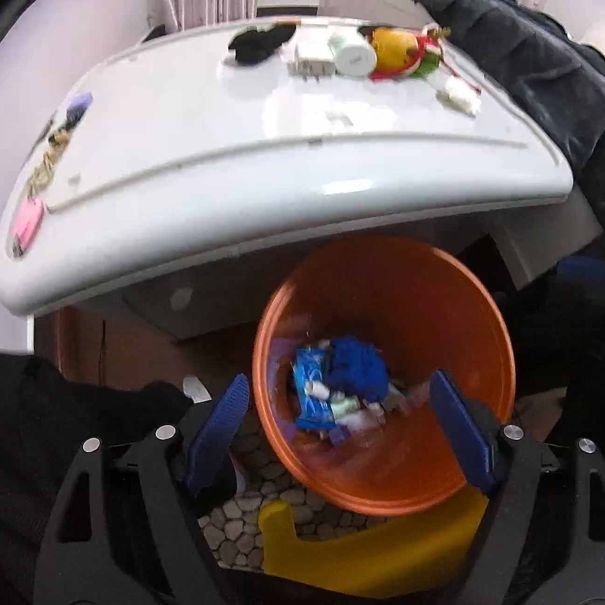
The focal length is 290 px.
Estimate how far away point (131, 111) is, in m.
0.170
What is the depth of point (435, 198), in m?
0.187
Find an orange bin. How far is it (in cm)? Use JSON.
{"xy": [470, 306], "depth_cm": 26.7}
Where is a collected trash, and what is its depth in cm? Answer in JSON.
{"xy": [339, 386], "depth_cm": 38.7}
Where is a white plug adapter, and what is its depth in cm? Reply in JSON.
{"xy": [311, 58], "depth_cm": 20.5}
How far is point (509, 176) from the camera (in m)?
0.213
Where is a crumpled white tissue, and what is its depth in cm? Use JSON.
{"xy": [460, 97], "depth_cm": 23.6}
